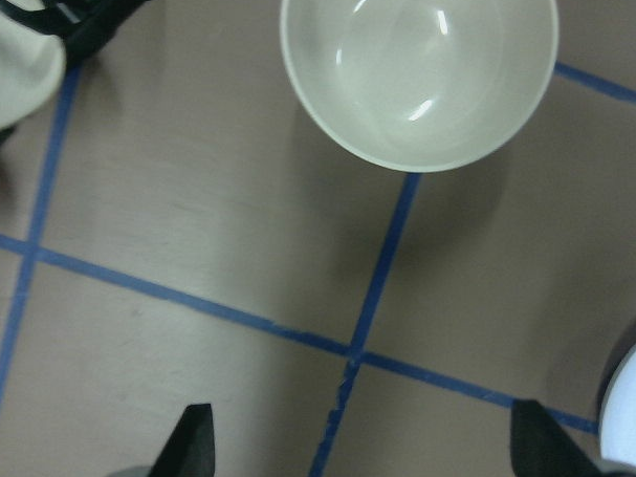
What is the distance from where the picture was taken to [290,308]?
1.144ft

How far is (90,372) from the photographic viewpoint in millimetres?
351

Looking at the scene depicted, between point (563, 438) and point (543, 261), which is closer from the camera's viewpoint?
point (563, 438)

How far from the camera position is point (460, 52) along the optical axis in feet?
1.025

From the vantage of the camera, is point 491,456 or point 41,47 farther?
point 491,456

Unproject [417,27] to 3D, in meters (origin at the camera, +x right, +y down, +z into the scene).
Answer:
(0.065, -0.138, 0.317)

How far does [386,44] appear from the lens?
1.044ft

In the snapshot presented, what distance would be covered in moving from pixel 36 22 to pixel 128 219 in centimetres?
13.0

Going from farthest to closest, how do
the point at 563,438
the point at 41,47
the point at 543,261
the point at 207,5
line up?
the point at 543,261
the point at 207,5
the point at 41,47
the point at 563,438

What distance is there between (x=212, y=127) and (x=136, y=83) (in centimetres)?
5.7

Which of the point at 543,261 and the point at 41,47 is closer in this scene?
the point at 41,47

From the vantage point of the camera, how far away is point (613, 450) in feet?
1.157

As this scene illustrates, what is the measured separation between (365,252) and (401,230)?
0.030 m

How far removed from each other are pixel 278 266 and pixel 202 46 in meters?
0.157

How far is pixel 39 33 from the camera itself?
0.290 metres

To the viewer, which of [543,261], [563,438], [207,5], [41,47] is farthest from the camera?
[543,261]

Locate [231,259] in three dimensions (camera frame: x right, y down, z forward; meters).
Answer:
(-0.061, 0.015, 0.344)

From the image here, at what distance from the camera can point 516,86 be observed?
0.281 meters

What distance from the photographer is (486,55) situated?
0.991ft

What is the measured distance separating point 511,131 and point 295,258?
6.39 inches

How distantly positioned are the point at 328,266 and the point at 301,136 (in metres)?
0.093

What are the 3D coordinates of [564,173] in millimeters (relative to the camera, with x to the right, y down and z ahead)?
(174, -46, 341)

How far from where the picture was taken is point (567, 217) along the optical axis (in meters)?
0.345
